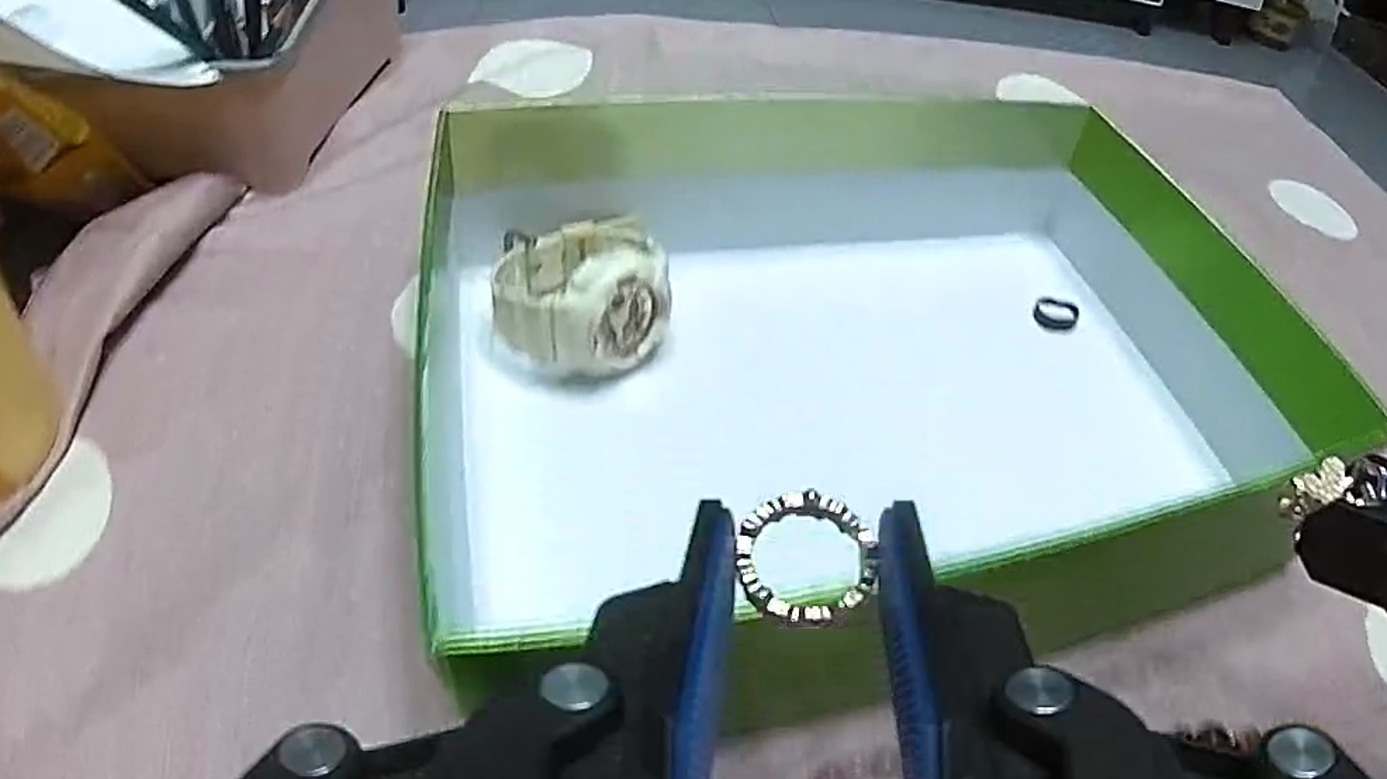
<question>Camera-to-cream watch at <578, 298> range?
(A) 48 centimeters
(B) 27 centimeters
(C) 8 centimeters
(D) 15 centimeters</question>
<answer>(B)</answer>
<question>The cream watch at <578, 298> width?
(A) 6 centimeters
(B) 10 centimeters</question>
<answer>(A)</answer>
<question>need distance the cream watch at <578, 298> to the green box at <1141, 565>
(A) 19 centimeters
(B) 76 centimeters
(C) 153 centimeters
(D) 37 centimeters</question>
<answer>(A)</answer>
